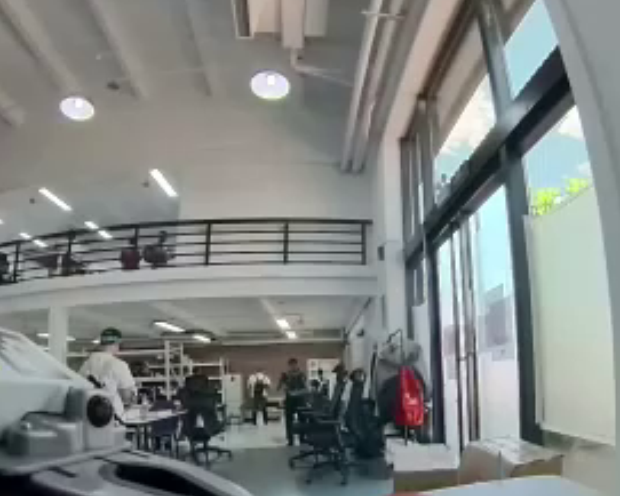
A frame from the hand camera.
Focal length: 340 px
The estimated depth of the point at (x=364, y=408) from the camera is 3.36 meters.
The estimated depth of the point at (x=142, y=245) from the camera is 6.08 meters.
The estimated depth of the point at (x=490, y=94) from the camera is 2.68 meters.
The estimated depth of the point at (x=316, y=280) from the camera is 5.61 meters.
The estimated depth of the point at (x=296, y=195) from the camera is 6.16 meters.
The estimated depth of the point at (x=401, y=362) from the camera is 3.19 meters.
